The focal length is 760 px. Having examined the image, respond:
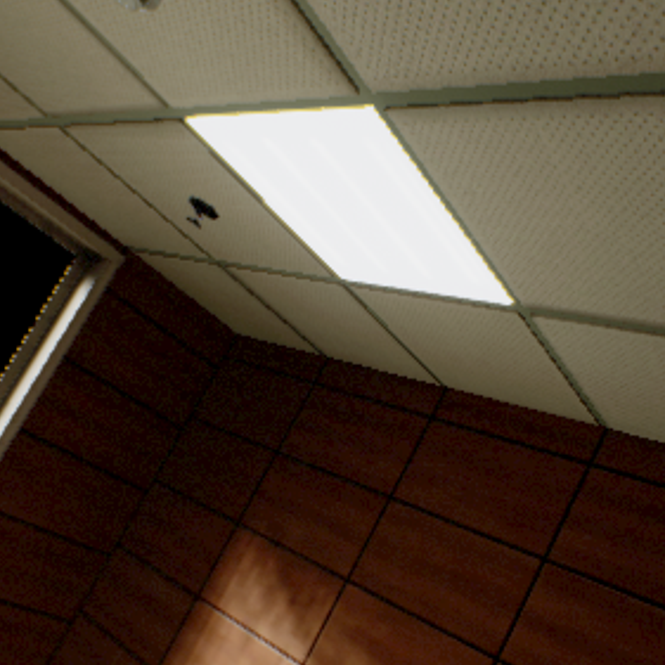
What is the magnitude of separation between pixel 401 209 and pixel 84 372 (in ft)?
9.80

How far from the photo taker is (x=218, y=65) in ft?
8.24

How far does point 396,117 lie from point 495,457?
80.6 inches

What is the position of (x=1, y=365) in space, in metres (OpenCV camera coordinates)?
(-1.95, 0.25, 4.82)

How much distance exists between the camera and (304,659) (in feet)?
12.3

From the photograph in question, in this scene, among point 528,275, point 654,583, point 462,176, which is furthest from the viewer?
point 654,583

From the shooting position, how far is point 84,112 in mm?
3431

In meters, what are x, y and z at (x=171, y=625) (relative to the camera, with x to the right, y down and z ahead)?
(-0.98, 1.80, 4.48)

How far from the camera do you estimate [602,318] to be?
255cm

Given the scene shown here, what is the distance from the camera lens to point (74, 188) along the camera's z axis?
448cm

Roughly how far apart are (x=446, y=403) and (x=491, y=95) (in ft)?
7.89

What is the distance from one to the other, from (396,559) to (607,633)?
1.19m

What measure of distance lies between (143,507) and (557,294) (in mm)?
3656

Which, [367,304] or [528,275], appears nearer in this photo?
[528,275]

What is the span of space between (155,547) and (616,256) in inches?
149

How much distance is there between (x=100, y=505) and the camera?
512 centimetres

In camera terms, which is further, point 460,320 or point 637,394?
point 460,320

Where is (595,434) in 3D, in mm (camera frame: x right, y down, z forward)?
(1256, 487, 3471)

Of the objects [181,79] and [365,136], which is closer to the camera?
[365,136]

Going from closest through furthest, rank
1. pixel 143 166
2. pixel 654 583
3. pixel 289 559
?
pixel 654 583 → pixel 143 166 → pixel 289 559

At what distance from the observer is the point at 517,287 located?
2695 millimetres

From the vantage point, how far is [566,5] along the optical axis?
5.18 ft

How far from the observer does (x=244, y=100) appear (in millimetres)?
2610
